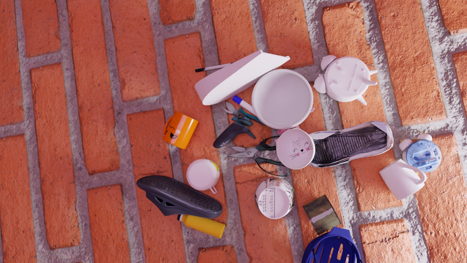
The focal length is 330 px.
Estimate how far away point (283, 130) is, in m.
0.998
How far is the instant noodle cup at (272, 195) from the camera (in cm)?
94.5
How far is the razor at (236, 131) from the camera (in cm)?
101.2
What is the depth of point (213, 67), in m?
1.055
